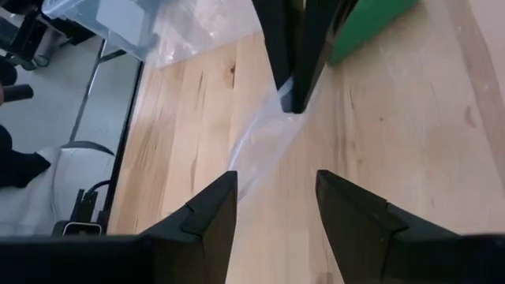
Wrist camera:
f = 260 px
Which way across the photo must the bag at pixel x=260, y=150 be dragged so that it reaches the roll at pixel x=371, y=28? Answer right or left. right
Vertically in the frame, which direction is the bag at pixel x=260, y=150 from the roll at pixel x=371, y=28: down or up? down
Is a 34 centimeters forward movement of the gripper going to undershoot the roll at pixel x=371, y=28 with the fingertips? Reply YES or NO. NO
